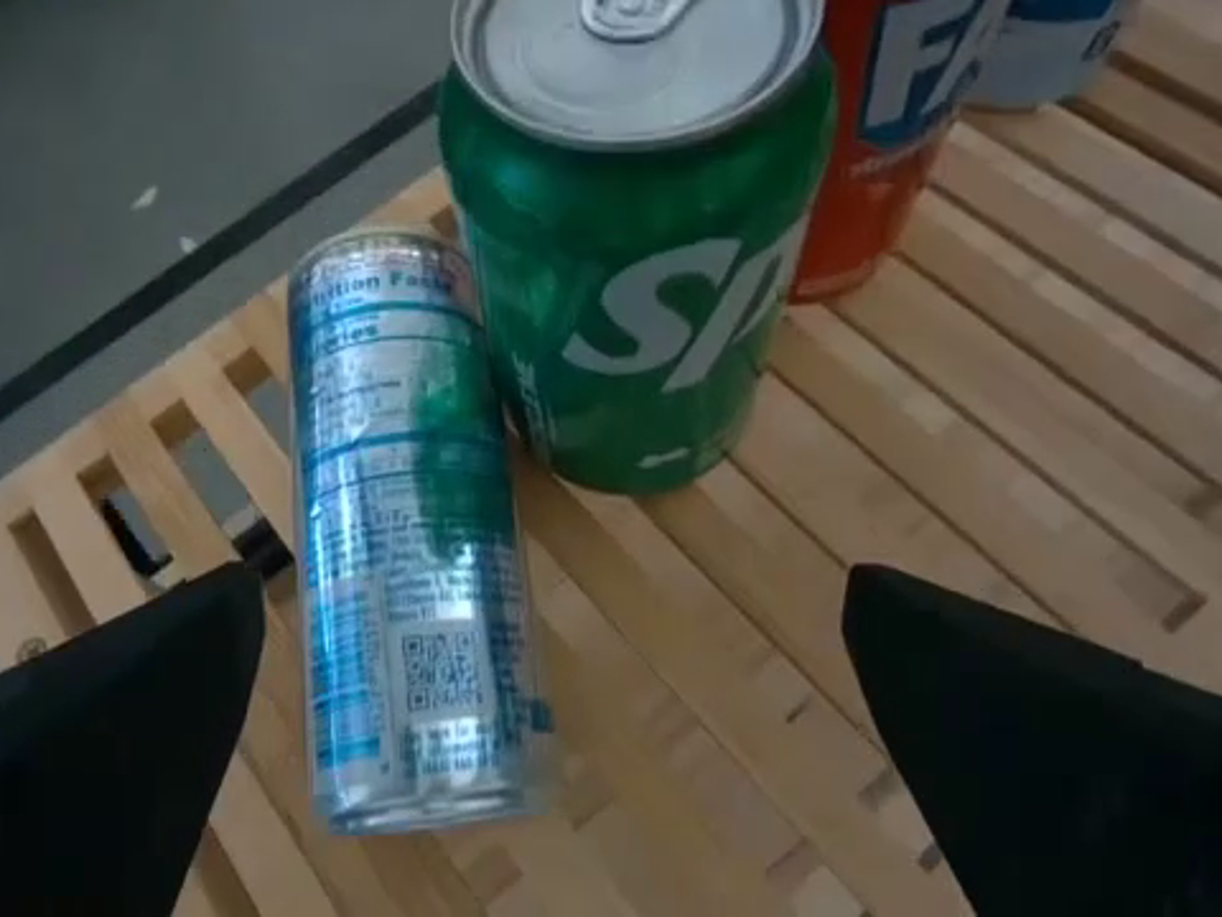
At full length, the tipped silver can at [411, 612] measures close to 134 millimetres.
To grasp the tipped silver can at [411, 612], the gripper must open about 48 millimetres.
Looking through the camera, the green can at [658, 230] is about 119 millimetres away.
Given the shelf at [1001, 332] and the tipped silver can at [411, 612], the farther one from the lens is the shelf.
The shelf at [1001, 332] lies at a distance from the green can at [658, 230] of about 158 millimetres.
